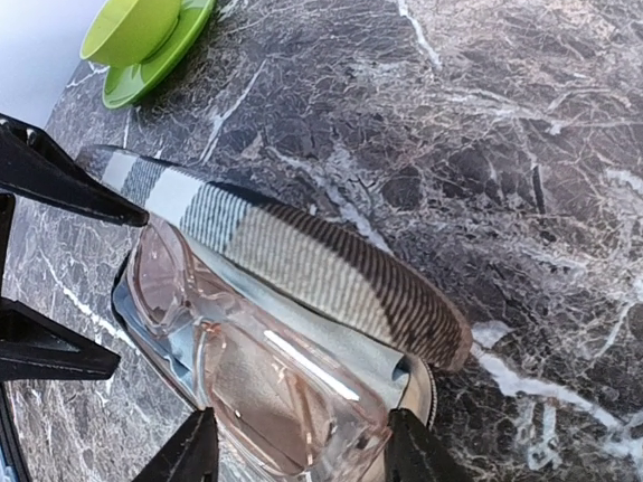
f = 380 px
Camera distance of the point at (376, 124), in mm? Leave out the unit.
152
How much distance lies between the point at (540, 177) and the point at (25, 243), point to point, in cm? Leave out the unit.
50.8
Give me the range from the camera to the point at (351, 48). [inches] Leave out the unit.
6.7
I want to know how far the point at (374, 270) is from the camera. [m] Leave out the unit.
0.064
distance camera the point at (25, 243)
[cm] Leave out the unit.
37.3
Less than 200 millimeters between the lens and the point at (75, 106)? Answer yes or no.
no
